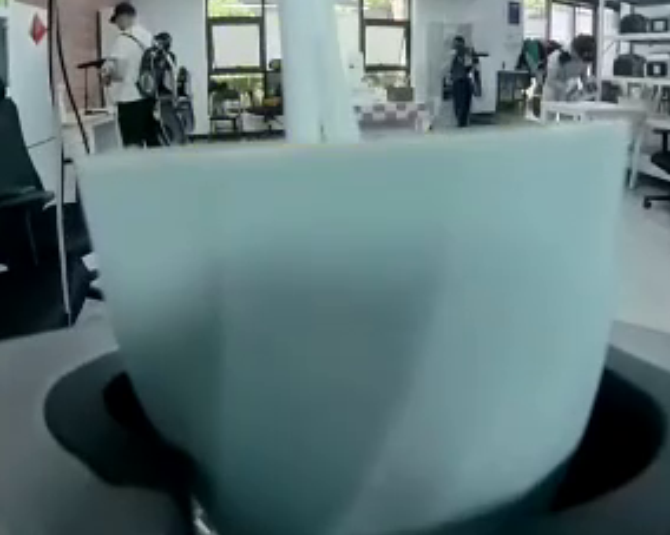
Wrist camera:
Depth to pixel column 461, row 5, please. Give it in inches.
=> roughly 163.7 inches
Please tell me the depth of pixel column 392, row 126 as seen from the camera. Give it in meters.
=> roughly 2.390 meters
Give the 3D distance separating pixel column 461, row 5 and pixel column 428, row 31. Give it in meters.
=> roughly 0.706 meters
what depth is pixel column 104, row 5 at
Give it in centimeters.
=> roughly 329.6 centimeters
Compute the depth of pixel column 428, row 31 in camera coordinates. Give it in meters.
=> roughly 4.394 meters
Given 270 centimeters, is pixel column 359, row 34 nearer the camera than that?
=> nope
